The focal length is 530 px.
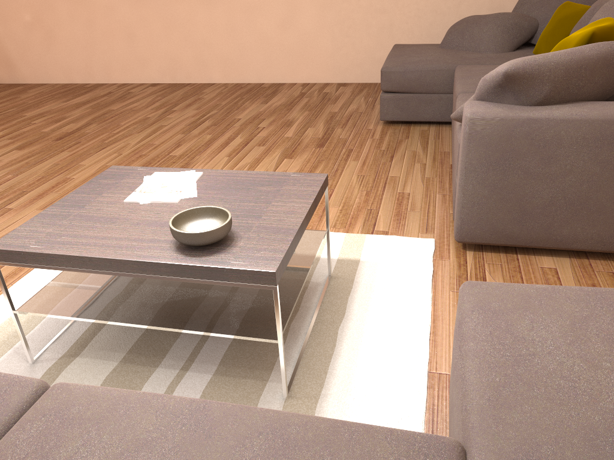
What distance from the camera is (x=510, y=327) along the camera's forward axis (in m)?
1.39

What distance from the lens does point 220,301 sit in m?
2.07

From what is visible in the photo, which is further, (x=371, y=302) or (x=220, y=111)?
(x=220, y=111)

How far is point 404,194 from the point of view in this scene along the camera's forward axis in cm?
355

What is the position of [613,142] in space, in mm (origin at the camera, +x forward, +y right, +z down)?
(2393, 1380, -395)

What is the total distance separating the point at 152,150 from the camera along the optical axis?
4.67 meters

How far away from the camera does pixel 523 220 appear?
2.66m

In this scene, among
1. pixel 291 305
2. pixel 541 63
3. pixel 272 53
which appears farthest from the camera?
pixel 272 53

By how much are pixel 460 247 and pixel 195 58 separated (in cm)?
525

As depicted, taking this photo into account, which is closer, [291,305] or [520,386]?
[520,386]

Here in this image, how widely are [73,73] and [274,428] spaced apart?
25.0 feet

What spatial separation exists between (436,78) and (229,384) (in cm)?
352

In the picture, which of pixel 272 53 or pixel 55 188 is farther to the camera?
pixel 272 53

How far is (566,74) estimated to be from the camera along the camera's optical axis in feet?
8.00

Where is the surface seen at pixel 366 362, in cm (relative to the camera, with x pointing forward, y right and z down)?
(211, 23, 52)

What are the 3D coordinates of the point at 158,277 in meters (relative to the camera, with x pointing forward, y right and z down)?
(1.82, -0.51, 0.16)

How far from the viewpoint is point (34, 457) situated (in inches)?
43.0

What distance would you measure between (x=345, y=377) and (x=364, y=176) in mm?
2084

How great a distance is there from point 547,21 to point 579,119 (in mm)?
2929

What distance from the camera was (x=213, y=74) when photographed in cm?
703

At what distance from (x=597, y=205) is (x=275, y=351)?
168cm

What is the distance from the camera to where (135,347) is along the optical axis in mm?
2263

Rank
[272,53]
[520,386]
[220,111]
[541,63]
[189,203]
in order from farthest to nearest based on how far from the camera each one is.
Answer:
1. [272,53]
2. [220,111]
3. [541,63]
4. [189,203]
5. [520,386]
